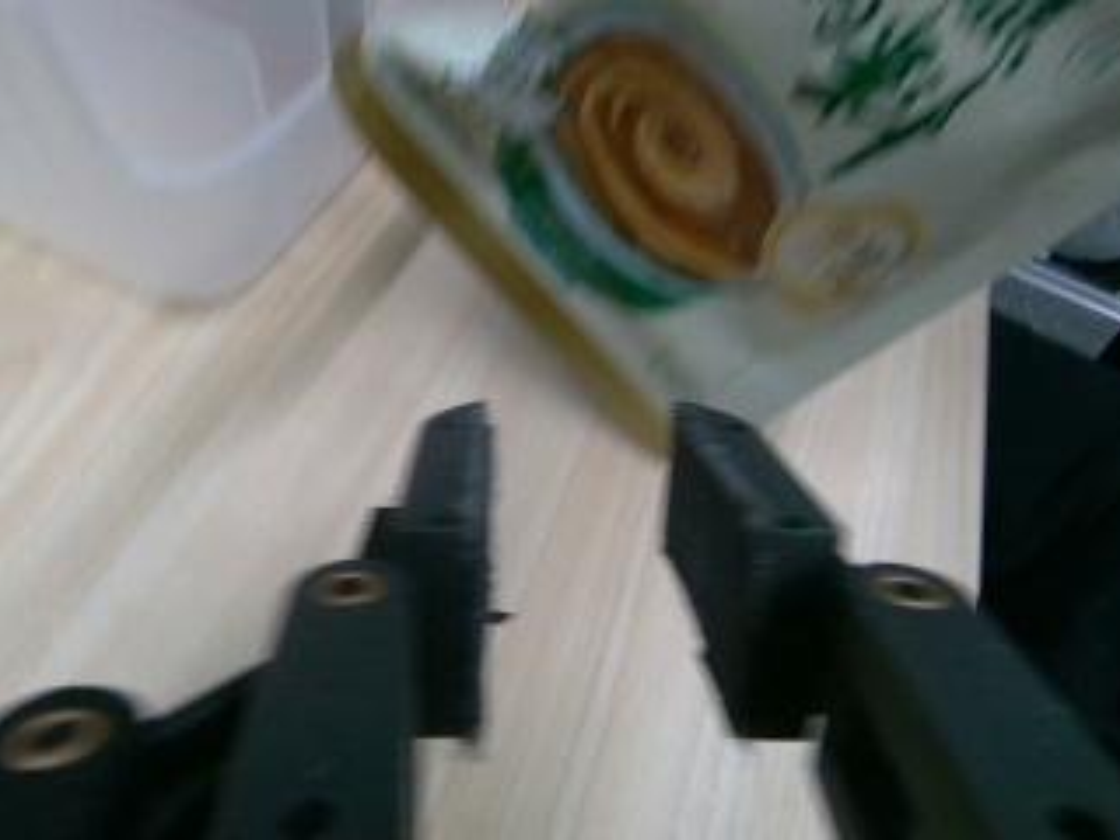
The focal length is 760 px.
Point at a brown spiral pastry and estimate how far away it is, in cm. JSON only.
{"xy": [659, 155], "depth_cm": 15.0}
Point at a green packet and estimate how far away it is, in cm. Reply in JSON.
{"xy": [733, 180], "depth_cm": 14.8}
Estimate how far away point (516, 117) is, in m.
0.152
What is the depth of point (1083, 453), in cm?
30.0
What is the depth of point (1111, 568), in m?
0.266
